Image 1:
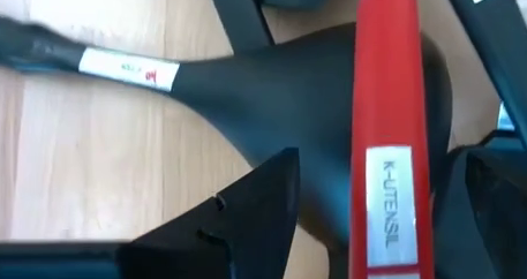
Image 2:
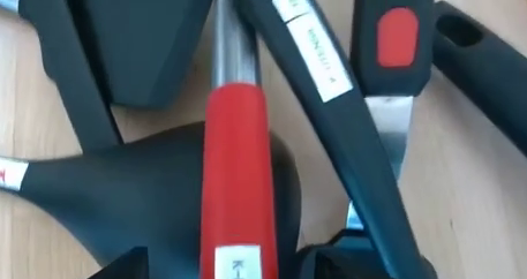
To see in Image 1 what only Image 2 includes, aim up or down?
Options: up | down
up
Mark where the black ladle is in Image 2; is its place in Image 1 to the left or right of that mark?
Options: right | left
right
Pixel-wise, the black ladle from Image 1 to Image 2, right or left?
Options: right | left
left
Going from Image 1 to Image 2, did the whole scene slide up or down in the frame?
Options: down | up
down
